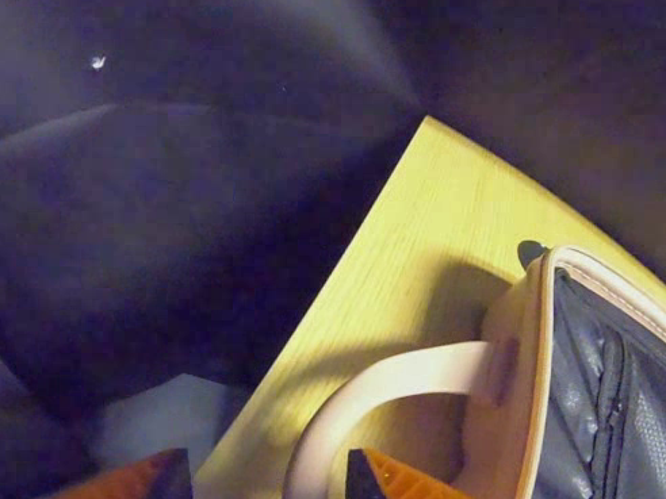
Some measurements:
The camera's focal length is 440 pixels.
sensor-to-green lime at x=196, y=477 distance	can't see any green lime
